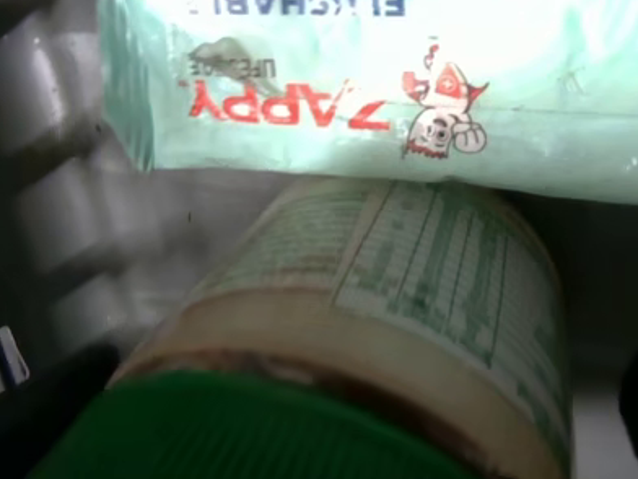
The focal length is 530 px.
### How far is the round green lid at x=186, y=424 from the end effector fingertips in cm? Just the number.
4.7

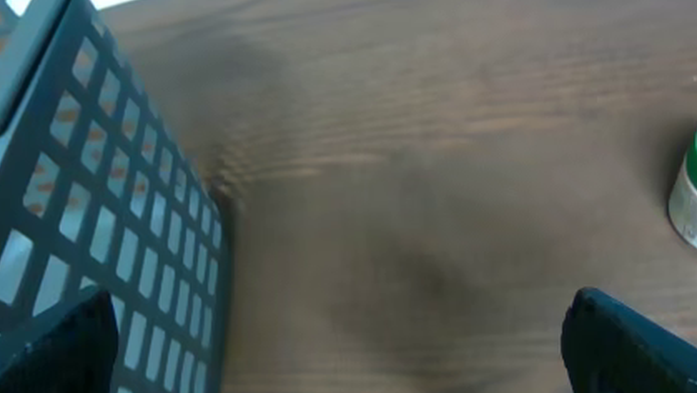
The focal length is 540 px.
### How far is the basket at x=52, y=149 from the end effector fingertips in cm? Just the number.
18.2

